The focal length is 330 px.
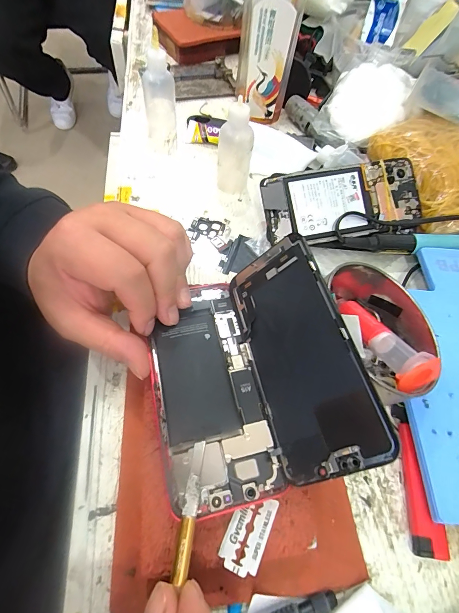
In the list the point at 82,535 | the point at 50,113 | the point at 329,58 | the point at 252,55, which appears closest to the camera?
the point at 82,535

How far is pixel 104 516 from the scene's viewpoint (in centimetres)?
20.5

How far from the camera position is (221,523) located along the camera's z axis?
18.1 centimetres

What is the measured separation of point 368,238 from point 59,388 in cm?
38.5

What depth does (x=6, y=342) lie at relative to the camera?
11.81 inches

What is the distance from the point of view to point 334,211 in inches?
12.52

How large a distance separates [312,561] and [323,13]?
62.5 centimetres

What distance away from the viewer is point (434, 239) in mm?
317

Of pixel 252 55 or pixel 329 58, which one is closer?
pixel 252 55

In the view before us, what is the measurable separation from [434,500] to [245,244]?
246 millimetres

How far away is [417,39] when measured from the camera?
457 mm

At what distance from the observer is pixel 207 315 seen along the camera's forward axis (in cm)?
24.0

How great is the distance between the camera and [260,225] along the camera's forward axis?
1.114 ft

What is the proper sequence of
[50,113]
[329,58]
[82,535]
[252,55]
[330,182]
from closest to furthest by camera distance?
[82,535], [330,182], [252,55], [329,58], [50,113]

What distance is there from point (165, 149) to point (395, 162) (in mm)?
255

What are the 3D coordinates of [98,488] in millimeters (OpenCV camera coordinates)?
(-84, 117, 212)

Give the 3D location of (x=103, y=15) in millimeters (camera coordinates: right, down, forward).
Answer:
(-448, -1036, 1167)

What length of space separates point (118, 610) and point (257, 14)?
48.9 cm

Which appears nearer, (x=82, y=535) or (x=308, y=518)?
(x=308, y=518)

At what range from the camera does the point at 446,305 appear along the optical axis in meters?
0.279

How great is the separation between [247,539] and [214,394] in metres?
0.080

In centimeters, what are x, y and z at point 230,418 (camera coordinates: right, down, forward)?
(0.0, 7.0, 20.4)

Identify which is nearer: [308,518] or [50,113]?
[308,518]
